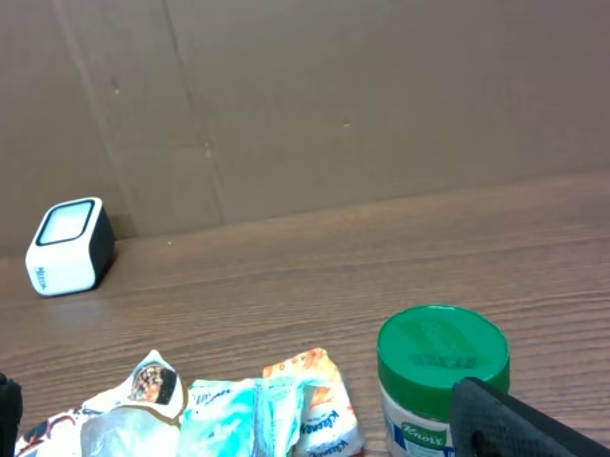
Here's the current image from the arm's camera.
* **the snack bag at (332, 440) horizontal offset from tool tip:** Right 5.3 cm
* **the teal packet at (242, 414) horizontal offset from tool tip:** Left 0.1 cm
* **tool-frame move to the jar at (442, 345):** Right 10.4 cm / down 7.5 cm / forward 11.3 cm
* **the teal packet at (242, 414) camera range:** 23.1 cm
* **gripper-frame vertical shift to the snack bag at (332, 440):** Down 15.1 cm
